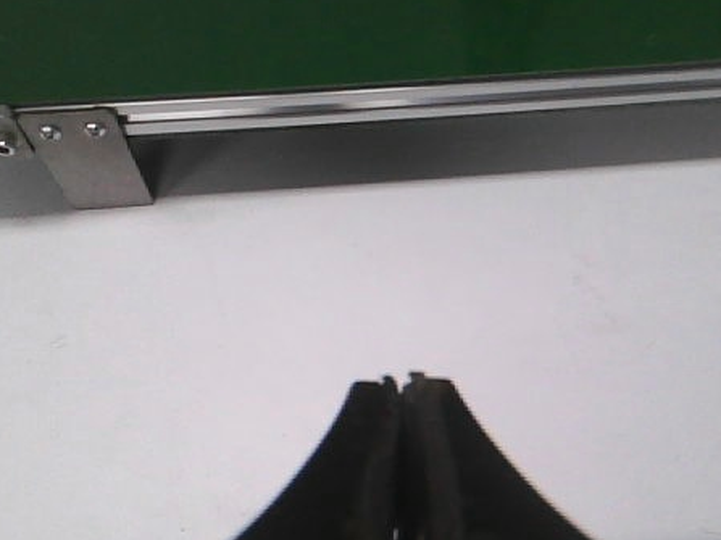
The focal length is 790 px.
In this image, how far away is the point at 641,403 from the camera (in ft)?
1.028

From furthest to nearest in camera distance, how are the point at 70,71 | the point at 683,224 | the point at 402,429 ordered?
the point at 683,224 → the point at 70,71 → the point at 402,429

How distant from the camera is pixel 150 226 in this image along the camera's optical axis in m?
0.344

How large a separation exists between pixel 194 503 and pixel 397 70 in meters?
0.177

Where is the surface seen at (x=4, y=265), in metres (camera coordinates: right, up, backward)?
(-0.146, 0.002, -0.336)

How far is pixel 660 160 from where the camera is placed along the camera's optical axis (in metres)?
0.361

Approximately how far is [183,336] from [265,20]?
0.423 ft

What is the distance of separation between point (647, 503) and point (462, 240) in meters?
0.128

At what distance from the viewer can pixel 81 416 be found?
12.22 inches

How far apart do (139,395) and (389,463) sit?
238mm

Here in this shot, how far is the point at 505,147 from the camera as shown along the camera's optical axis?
1.194 feet

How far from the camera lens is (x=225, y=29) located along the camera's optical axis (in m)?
0.302

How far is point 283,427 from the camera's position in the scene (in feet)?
1.016

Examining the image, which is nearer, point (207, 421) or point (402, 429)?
point (402, 429)

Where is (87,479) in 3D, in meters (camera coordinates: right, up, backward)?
(-0.100, -0.077, -0.301)

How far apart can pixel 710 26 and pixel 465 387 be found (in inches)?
6.77

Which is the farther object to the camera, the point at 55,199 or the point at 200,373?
the point at 55,199

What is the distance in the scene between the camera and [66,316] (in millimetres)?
327

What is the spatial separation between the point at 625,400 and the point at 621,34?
144 millimetres

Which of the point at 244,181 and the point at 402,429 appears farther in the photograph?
the point at 244,181

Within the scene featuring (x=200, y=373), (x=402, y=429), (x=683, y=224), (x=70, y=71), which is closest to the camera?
(x=402, y=429)

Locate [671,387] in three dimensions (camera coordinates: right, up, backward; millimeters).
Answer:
(126, -48, -316)

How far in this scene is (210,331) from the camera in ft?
1.068
